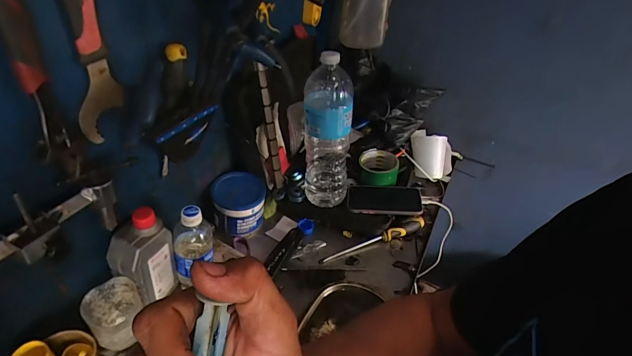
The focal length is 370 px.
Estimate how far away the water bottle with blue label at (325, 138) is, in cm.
71.0
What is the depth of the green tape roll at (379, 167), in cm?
83.8
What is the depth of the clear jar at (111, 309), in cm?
54.5
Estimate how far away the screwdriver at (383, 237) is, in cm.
75.8
